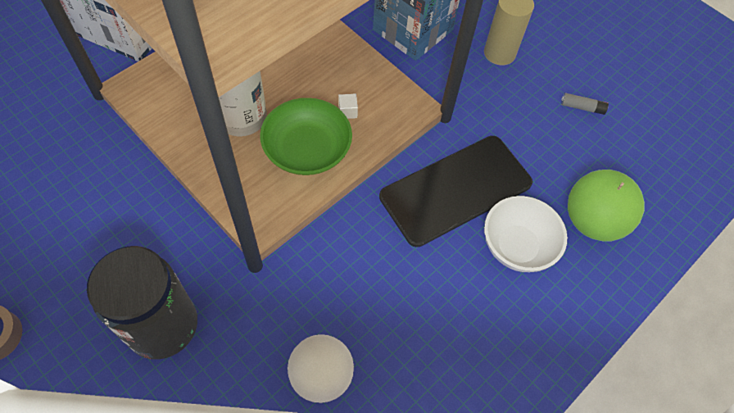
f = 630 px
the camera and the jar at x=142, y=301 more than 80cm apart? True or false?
False.
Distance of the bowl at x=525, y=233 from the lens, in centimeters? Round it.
64cm.
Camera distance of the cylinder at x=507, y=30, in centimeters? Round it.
70cm.
